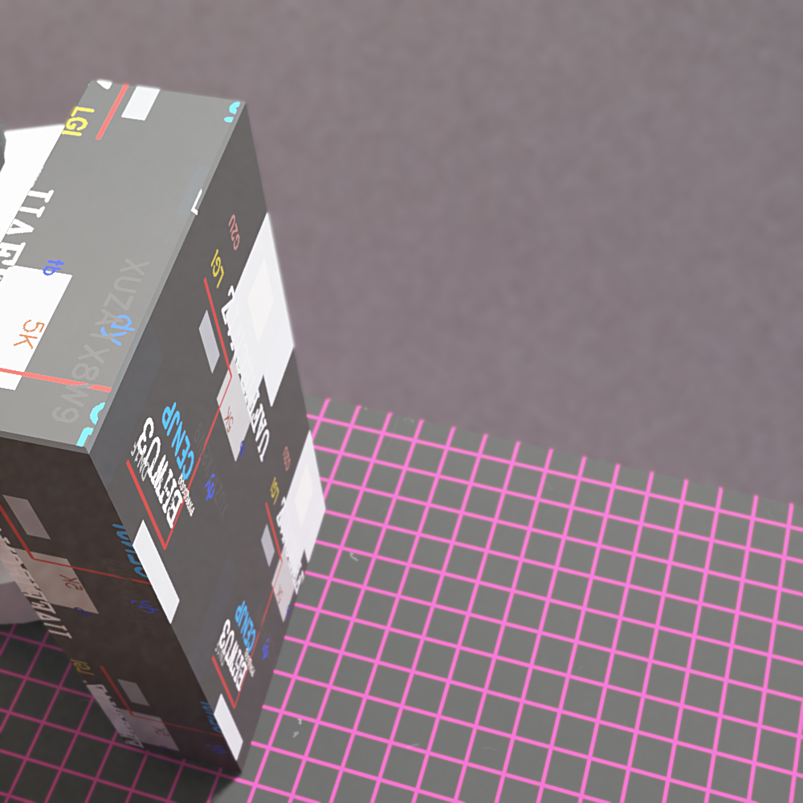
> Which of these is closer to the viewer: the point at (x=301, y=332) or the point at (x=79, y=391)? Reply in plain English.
The point at (x=79, y=391) is the nearer one.
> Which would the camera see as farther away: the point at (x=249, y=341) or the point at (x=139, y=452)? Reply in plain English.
The point at (x=249, y=341), by depth.
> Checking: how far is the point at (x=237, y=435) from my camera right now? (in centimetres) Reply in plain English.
Close to 29.8 cm.
